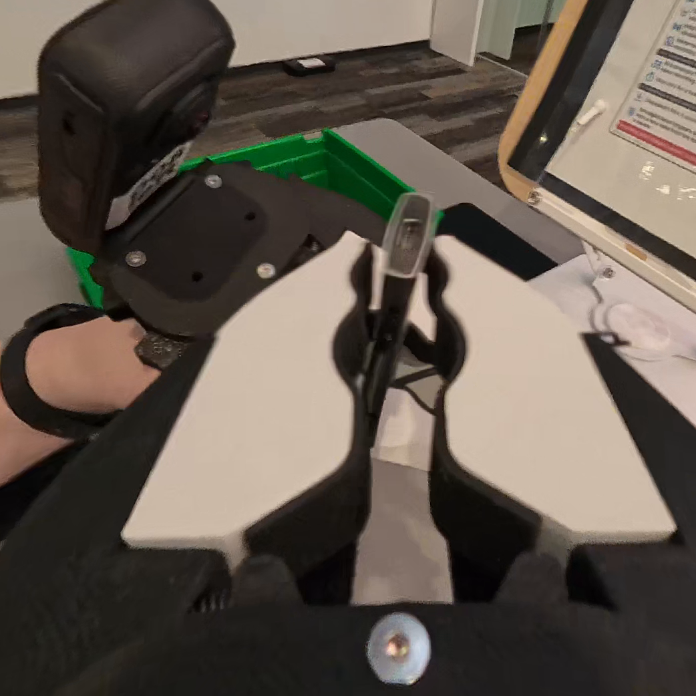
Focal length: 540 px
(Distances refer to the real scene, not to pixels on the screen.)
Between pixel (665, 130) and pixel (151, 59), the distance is 15.3 inches.
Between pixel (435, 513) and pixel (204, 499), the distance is 1.3 inches.
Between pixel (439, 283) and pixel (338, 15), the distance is 135.3 inches.
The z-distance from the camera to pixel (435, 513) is 3.2 inches.
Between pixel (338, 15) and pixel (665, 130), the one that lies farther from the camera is pixel (338, 15).
